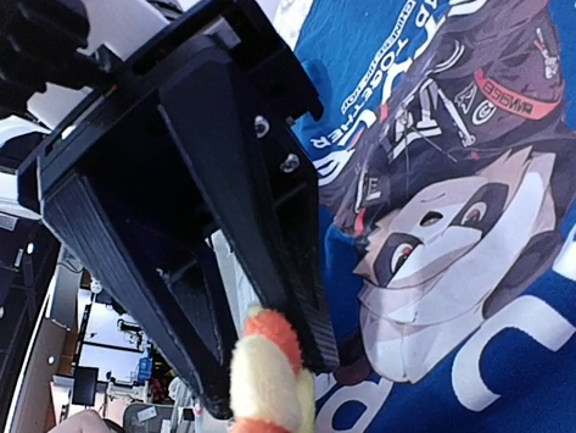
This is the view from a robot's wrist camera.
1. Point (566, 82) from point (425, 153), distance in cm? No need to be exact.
Estimated: 9cm.
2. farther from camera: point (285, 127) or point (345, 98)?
Point (345, 98), by depth.
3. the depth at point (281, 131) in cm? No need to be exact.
13cm, roughly.
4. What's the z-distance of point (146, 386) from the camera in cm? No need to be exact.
The camera is 312cm from point (146, 386).
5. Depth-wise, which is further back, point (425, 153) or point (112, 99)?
The farther one is point (425, 153).
